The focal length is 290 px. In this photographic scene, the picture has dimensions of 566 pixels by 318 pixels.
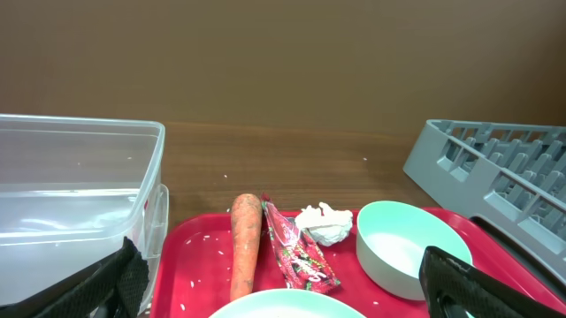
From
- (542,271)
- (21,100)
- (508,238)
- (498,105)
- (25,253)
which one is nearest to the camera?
(25,253)

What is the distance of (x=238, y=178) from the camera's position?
0.445 m

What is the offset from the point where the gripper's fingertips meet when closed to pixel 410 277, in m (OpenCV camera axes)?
(0.119, 0.076, 0.170)

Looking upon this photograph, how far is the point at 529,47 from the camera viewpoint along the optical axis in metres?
0.668

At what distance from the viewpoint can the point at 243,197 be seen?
327 mm

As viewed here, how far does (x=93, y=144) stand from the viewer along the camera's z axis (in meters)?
0.323

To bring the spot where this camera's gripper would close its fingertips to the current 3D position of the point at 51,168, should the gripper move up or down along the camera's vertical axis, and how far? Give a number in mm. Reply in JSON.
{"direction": "up", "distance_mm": 24}

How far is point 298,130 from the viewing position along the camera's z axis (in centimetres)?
64.3

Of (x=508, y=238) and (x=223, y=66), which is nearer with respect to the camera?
(x=508, y=238)

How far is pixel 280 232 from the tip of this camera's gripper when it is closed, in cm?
22.8

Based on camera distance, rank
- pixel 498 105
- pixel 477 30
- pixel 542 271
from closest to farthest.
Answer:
pixel 542 271, pixel 477 30, pixel 498 105

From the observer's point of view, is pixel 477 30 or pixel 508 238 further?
pixel 477 30

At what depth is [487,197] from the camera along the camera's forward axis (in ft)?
1.263

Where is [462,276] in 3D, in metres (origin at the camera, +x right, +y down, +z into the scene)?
(0.046, 0.030, 0.073)

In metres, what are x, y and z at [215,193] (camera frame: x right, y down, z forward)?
(-0.096, 0.048, 0.404)

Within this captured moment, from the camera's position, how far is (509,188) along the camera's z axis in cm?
37.0

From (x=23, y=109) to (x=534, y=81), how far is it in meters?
1.145

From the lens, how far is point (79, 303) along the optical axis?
2.61 inches

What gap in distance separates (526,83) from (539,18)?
0.155 meters

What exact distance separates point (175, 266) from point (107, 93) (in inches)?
16.42

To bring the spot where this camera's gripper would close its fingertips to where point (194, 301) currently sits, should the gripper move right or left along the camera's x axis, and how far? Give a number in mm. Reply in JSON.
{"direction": "left", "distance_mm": 80}

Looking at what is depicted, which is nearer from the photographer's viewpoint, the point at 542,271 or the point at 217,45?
the point at 542,271

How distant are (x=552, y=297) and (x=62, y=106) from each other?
2.582 feet

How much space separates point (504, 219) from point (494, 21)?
49.2 centimetres

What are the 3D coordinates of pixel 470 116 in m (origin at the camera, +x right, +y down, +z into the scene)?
(0.487, -0.114, 0.739)

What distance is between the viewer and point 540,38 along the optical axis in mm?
662

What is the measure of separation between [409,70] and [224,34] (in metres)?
0.407
